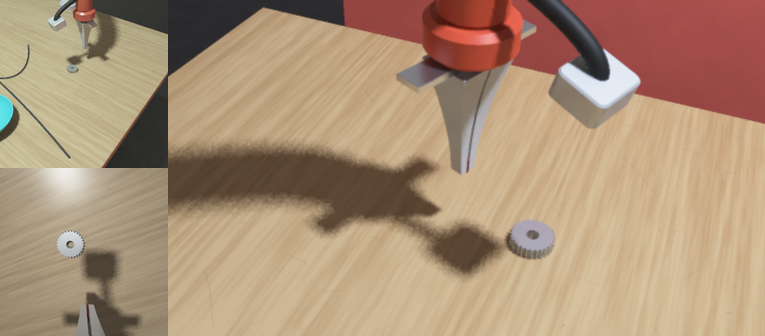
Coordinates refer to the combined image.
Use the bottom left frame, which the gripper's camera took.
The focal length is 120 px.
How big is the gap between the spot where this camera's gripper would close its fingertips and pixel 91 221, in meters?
0.11

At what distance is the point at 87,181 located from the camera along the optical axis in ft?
0.51

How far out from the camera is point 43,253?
18.0 centimetres

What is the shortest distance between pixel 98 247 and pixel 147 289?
10.9cm

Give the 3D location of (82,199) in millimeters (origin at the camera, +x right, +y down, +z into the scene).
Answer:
(-2, -71, 160)

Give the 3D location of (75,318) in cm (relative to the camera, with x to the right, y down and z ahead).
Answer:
(-1.6, 12.1, 21.5)

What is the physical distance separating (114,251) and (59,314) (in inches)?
5.83

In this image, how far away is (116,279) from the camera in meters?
0.19

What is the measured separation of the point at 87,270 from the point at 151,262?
0.318 ft

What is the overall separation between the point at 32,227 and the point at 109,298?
169 mm

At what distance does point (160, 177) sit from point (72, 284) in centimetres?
19.0

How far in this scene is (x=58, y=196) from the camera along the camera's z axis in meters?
0.16

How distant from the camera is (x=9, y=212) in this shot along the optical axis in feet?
0.53

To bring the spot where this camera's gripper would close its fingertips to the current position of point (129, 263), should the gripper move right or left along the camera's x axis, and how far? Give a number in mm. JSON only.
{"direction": "right", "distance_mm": 66}

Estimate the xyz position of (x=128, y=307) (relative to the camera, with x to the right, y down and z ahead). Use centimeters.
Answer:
(7.7, 9.6, 21.0)

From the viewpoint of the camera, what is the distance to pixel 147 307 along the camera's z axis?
210 mm

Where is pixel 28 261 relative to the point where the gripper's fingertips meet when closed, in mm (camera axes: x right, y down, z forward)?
(-91, -50, 45)

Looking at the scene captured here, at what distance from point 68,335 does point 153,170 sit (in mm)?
293

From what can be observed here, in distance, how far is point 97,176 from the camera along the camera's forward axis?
0.15 m

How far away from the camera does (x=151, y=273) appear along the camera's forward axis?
0.631 feet

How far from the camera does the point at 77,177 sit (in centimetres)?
15.3
